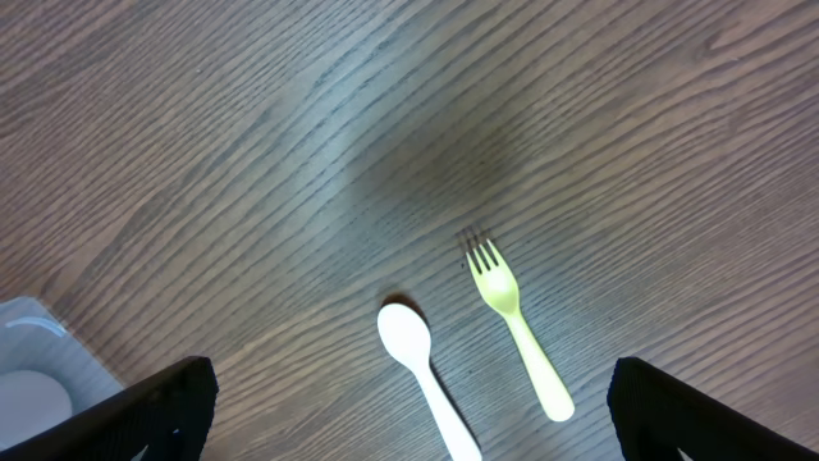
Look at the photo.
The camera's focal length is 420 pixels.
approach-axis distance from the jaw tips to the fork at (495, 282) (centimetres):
17.0
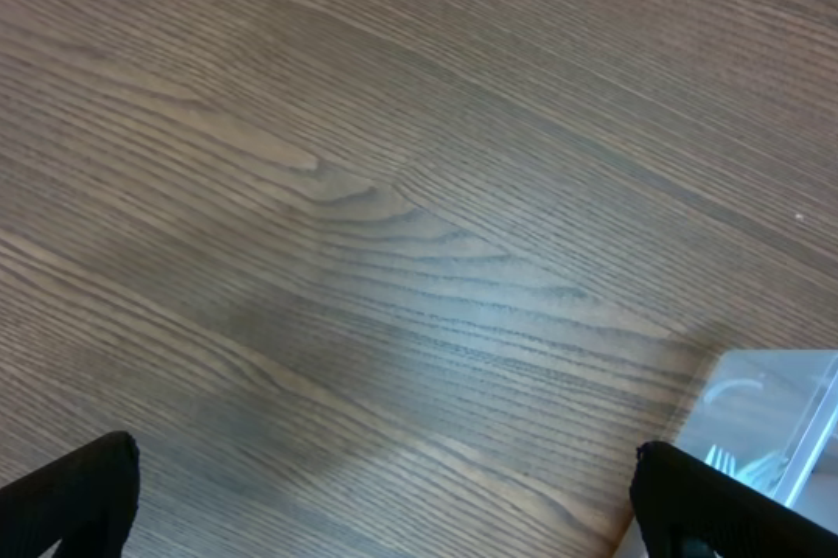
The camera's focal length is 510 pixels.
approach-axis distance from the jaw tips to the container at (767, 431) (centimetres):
12.2
